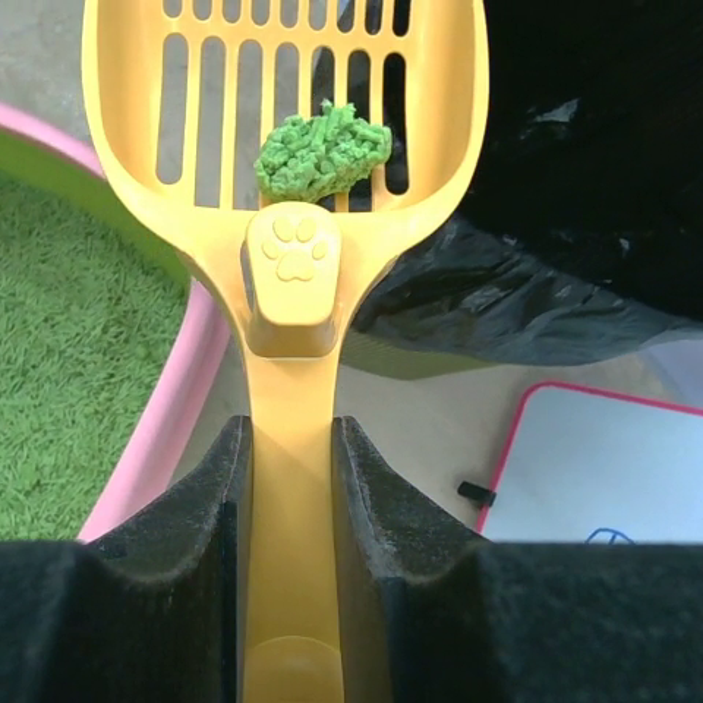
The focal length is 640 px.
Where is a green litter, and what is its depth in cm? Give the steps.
Pixel: (322, 153)
Endpoints: (258, 181), (379, 126)
Apparent size = √((379 - 258)² + (181 - 126)²) = 133 px
Real size ≈ 3.6 cm
Distance from the camera = focal length × real size / apparent size = 640 × 3.6 / 133 = 17.3 cm
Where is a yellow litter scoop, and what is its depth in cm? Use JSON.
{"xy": [292, 252], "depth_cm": 12.8}
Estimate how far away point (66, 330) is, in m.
0.453
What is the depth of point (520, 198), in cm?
49.4
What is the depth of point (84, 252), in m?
0.471
